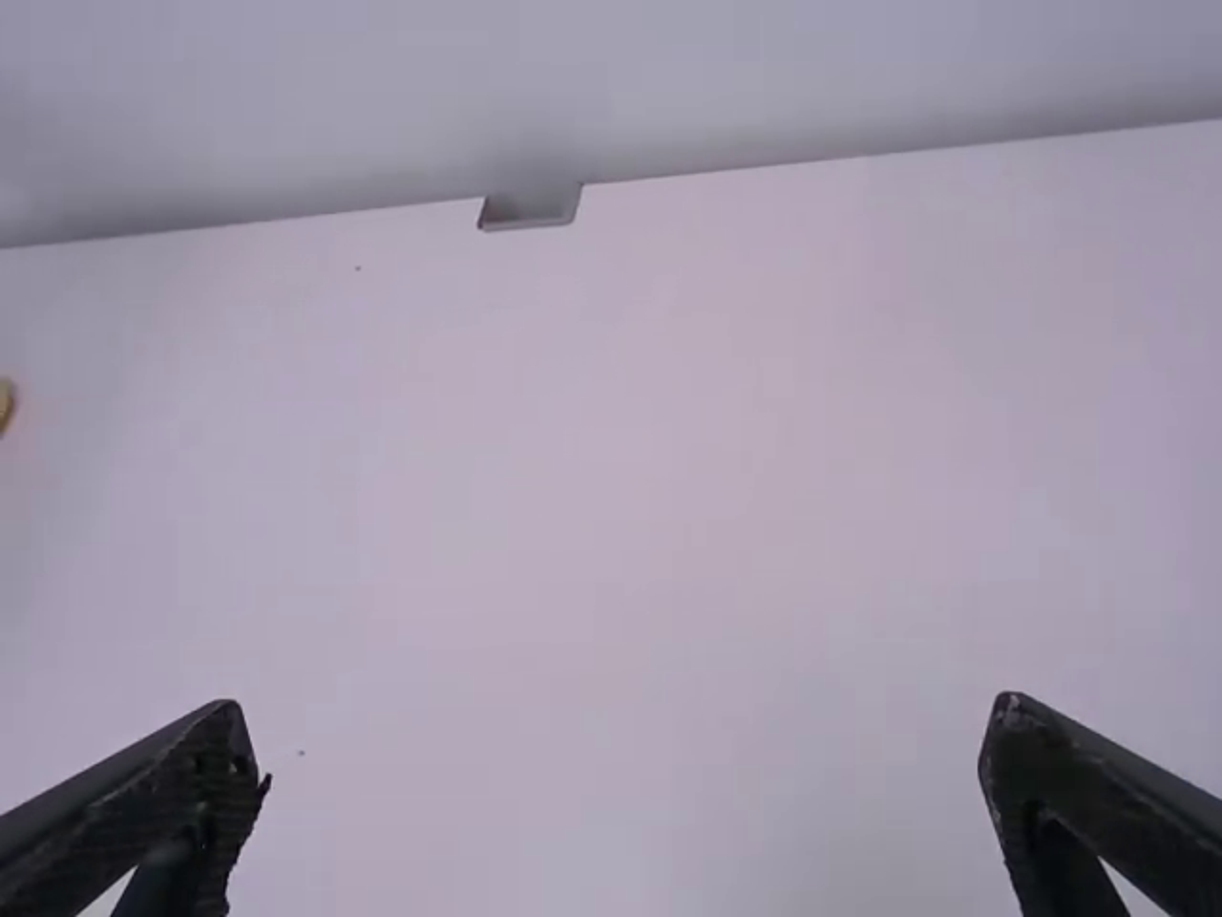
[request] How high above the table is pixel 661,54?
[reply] approx. 0.061m
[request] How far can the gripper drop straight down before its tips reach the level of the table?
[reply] approx. 0.205m
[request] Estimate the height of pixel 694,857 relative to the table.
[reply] approx. 0.000m
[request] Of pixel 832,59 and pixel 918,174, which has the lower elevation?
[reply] pixel 918,174
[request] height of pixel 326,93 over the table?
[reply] approx. 0.070m
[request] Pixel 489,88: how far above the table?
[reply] approx. 0.057m
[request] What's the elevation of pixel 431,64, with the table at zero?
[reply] approx. 0.077m
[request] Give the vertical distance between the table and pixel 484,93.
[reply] approx. 0.055m
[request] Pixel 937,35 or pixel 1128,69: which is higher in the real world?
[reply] pixel 937,35
